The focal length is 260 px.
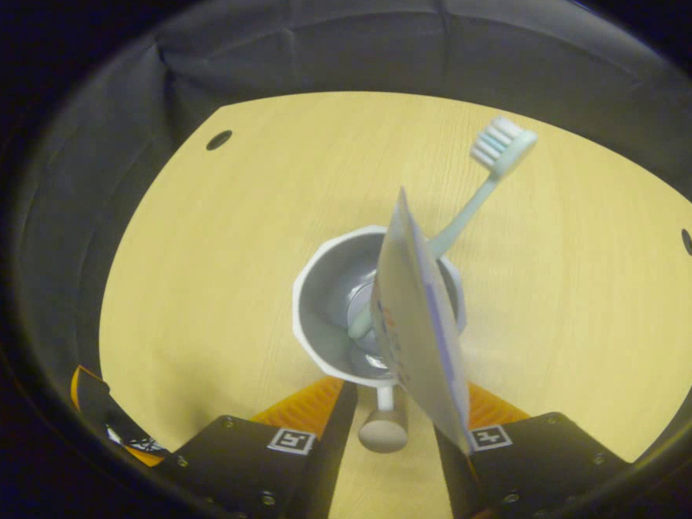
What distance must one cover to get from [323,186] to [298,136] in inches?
5.89

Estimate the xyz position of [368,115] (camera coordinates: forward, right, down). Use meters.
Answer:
(0.368, 0.028, -0.282)

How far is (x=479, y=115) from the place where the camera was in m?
0.32

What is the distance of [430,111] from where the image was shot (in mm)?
346

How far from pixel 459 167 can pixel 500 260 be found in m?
0.16

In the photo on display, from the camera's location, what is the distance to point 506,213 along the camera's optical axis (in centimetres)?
25.8

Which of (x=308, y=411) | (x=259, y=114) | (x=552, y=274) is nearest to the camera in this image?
(x=308, y=411)

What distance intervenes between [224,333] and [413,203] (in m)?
0.30

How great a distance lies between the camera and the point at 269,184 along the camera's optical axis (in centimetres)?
35.1

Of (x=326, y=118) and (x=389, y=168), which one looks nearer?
(x=389, y=168)

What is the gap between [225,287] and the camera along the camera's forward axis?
0.30 m

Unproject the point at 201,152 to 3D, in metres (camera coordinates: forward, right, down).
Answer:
(0.445, -0.337, -0.266)

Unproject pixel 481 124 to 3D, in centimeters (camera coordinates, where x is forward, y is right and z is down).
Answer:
(31.4, 21.1, -25.9)

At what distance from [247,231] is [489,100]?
457 millimetres

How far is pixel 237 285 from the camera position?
0.990 feet

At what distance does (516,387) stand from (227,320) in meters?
0.35

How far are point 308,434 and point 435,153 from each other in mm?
371

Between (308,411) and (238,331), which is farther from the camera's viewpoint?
(238,331)

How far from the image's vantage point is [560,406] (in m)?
0.16

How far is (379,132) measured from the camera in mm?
348

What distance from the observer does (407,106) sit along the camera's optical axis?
1.185 ft

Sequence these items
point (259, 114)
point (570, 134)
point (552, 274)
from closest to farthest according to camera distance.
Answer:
1. point (552, 274)
2. point (570, 134)
3. point (259, 114)

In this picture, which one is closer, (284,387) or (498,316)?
(498,316)
